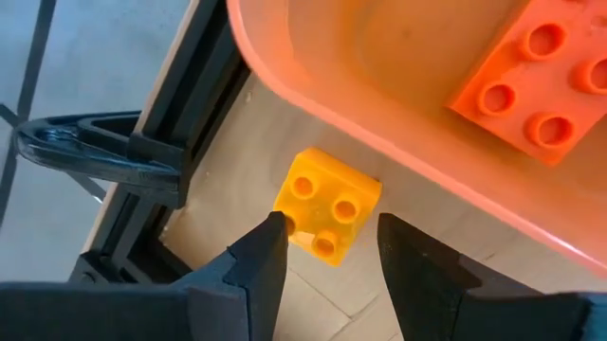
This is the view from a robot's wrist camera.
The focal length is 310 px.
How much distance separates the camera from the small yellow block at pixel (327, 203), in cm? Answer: 10.3 centimetres.
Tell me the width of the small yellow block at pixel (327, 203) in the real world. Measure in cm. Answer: 3.0 centimetres.
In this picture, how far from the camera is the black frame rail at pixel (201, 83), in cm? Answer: 11.4 centimetres.
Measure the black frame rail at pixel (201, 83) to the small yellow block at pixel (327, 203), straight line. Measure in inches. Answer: 2.5 inches.
